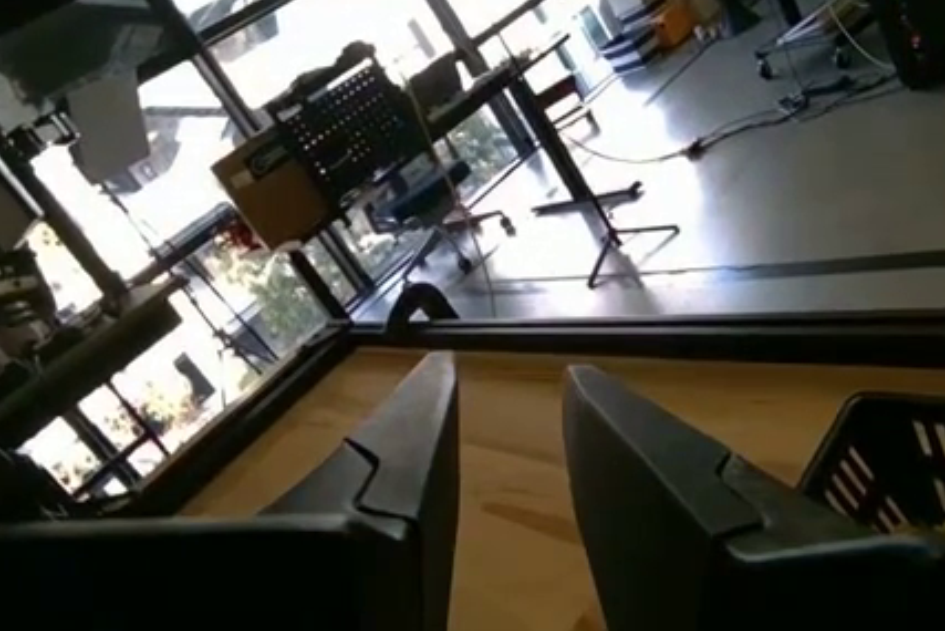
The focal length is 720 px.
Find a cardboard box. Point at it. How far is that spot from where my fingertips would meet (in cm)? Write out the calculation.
Where the fingertips would meet: at (531, 388), depth ≈ 10.9 cm
Cardboard box: at (266, 184), depth ≈ 249.8 cm
Ahead = object depth − fingertip depth = 249.8 − 10.9 = 238.9 cm
Right of the fingertips ≈ -68.8 cm
Down from the fingertips ≈ -30.0 cm
Straight-line distance = √(ahead² + right² + down²) = √(238.9² + (-68.8)² + (-30.0)²) = 250.4 cm
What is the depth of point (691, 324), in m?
0.45
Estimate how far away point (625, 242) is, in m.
2.93
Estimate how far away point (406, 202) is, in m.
3.71
